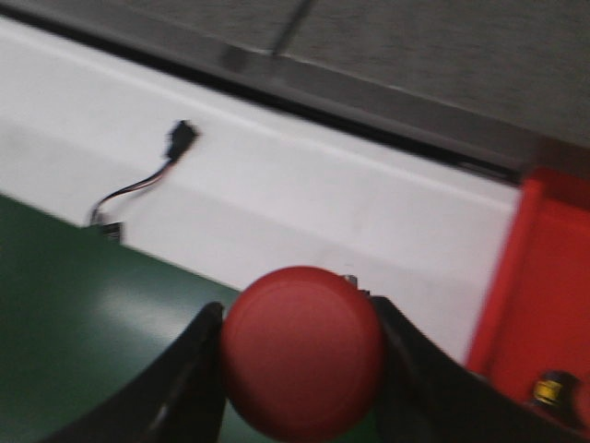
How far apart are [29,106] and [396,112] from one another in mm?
377

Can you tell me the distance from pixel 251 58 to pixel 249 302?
1.027 ft

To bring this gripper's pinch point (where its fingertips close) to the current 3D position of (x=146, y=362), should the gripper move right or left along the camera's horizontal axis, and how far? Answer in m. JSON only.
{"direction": "left", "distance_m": 0.100}

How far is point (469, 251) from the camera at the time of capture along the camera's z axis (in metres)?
0.378

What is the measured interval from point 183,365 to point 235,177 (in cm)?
34.7

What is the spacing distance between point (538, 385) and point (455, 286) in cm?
8.8

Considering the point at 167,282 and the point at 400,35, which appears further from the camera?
the point at 400,35

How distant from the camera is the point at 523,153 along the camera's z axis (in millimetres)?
339

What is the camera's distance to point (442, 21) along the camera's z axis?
1.157 ft

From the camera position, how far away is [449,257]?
37.8cm

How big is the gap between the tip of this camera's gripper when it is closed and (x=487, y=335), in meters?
0.250

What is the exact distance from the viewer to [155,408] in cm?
7.1

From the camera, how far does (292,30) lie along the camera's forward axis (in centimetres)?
36.0

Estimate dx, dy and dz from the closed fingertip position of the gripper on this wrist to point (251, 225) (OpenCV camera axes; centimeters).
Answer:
(-4.0, -1.9, 28.8)

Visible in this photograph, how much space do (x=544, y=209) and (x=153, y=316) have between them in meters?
0.323

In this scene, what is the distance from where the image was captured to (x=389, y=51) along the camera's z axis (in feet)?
1.134

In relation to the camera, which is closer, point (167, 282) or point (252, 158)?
point (167, 282)

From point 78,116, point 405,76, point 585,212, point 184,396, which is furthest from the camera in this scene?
point 78,116

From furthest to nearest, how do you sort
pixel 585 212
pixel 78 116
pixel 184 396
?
pixel 78 116 > pixel 585 212 > pixel 184 396

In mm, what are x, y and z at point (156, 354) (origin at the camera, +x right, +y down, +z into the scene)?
(-91, 96, 305)

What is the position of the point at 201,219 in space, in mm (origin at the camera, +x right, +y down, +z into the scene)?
(-82, 8, 411)

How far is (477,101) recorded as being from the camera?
0.323 m

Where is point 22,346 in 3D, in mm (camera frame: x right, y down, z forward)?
(-186, 94, 316)

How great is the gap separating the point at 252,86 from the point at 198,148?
0.261 feet

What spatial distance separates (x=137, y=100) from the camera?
18.44 inches

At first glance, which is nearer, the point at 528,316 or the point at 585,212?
the point at 528,316

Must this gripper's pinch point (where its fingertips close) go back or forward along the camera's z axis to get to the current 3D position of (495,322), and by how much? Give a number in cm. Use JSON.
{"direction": "forward", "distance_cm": 20.8}
